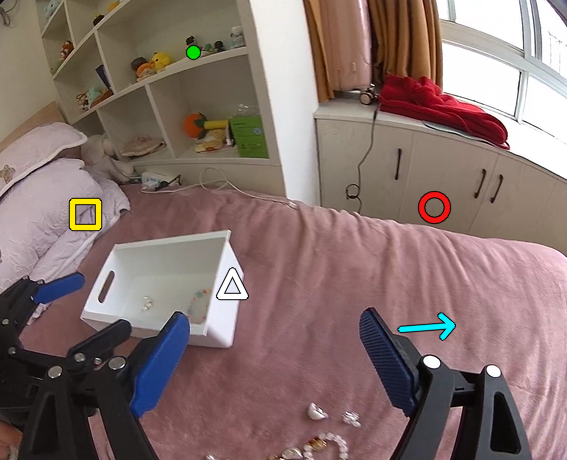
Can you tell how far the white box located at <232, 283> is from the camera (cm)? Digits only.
38.7
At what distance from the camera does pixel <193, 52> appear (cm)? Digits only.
53.4
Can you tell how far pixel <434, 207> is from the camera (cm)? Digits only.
85.8
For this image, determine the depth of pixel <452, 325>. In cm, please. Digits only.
29.6
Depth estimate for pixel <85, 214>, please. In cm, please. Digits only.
57.6
